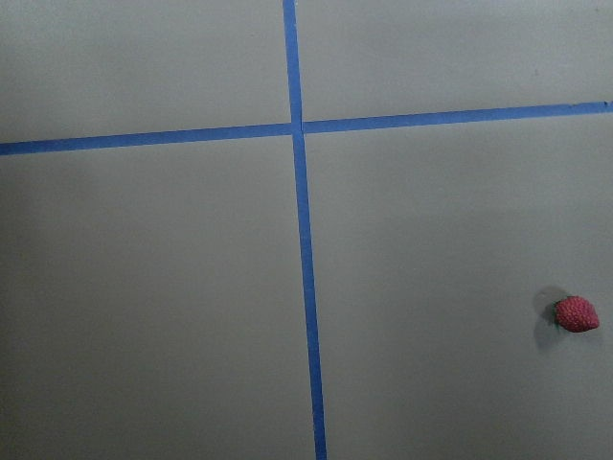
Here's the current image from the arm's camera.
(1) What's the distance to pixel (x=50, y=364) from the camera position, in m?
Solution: 0.394 m
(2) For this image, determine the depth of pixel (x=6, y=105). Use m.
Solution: 0.375 m
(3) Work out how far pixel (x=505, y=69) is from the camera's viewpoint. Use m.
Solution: 0.377 m
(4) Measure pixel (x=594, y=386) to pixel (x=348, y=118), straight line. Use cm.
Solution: 32.8 cm
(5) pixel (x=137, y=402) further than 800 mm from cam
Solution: no
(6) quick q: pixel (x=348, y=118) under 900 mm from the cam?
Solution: yes
